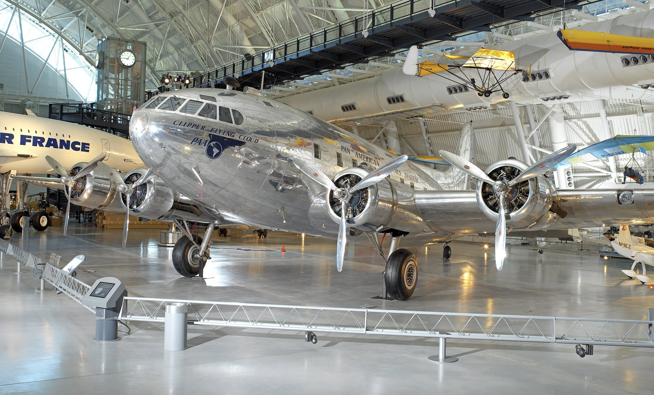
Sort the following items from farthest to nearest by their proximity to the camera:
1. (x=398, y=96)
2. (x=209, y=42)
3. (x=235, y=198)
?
(x=209, y=42), (x=398, y=96), (x=235, y=198)

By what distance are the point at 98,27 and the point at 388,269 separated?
53.4m

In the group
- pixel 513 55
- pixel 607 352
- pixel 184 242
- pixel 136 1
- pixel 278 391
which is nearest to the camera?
pixel 278 391

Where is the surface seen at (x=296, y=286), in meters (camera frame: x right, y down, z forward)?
(-0.82, 2.40, 13.08)

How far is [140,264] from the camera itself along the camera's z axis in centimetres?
1709

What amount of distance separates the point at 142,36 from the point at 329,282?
4641 cm

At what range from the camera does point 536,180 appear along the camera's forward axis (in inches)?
364

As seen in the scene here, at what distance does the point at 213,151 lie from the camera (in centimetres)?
896

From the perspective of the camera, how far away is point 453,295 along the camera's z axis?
12.2 metres

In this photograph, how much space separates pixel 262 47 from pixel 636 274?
2679cm

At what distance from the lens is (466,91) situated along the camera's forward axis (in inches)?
982

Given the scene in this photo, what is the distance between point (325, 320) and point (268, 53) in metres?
23.1

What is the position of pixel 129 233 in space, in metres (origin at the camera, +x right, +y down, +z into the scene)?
(-13.96, 2.58, 34.31)

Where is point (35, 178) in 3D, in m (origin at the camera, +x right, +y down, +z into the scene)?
(-9.95, -0.64, 16.58)

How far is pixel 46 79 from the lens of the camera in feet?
175

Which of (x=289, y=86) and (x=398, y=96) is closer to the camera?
(x=398, y=96)

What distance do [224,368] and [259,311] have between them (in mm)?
3639

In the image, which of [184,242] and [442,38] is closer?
[184,242]

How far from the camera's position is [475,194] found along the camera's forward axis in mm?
9883

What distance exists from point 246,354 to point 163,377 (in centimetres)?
133

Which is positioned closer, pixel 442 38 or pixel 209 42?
pixel 442 38

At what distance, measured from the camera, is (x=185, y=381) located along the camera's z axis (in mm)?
5609

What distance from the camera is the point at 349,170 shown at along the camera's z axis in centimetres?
955
